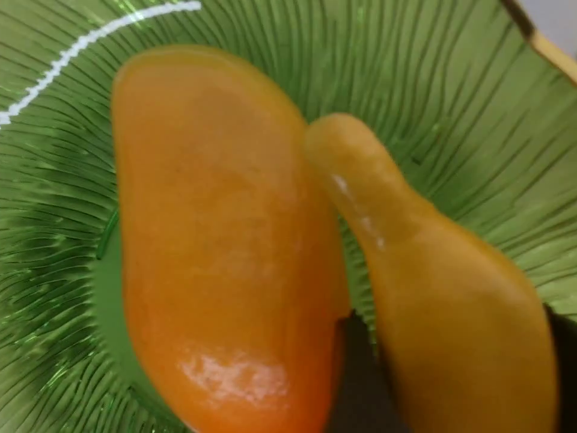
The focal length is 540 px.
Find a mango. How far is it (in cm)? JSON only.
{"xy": [222, 240], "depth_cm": 13.5}
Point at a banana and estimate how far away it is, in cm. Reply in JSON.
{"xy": [439, 301], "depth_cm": 10.0}
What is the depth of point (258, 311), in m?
0.13
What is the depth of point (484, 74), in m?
0.14
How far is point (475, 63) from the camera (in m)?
0.14
